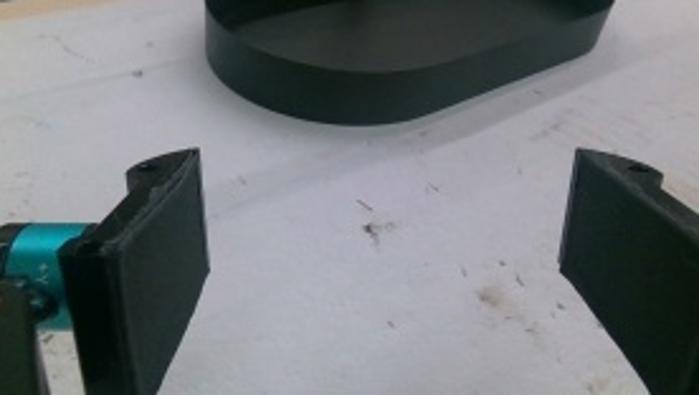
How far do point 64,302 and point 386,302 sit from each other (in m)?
0.13

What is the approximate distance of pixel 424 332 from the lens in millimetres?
184

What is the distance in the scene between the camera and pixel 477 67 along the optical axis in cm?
28.8

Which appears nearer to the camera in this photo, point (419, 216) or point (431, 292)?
point (431, 292)

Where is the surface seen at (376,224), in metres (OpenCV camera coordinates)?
(0.010, 0.010, 0.221)

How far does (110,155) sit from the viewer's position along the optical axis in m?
0.23

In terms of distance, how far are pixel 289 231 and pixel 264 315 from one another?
4.0 cm

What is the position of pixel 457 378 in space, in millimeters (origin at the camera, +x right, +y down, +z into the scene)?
(33, 56, 173)

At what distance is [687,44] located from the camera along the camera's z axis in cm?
40.1

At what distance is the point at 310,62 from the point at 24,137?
152 mm

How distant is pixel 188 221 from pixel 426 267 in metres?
0.13

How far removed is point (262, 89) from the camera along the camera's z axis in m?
0.27

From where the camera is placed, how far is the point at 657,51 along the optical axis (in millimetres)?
384

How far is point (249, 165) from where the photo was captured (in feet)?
0.78

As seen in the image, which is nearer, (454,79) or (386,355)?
(386,355)

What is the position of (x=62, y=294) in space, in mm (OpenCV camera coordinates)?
(-41, 14, 78)

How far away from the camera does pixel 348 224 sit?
0.717 ft

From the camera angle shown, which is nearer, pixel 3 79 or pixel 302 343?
pixel 302 343

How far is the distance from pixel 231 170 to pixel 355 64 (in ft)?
0.39

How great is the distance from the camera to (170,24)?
1.081 feet

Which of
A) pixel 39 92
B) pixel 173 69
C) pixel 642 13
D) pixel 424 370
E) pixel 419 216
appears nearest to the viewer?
pixel 424 370

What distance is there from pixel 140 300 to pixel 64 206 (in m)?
0.15

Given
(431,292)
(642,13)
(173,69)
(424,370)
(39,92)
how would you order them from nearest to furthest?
(424,370)
(431,292)
(39,92)
(173,69)
(642,13)
